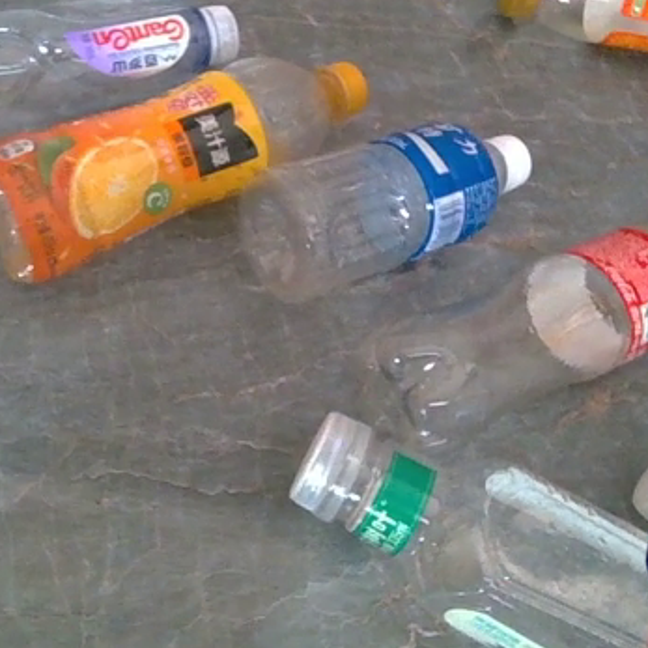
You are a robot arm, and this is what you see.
**Question:** Is the orange juice bottle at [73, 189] within 40 centimetres of the gripper's fingertips in a straight line? Yes or no?
**Answer:** yes

**Question:** moving the purple label right: does that increase its distance from the gripper? Yes or no?
**Answer:** no

**Question:** Considering only the image's vertical axis, to reach the orange juice bottle, which way does the purple label need to move?
**Answer:** down

**Question:** Does a forward move of 58 centimetres leave the gripper's fingertips short of the purple label? Yes or no?
**Answer:** no

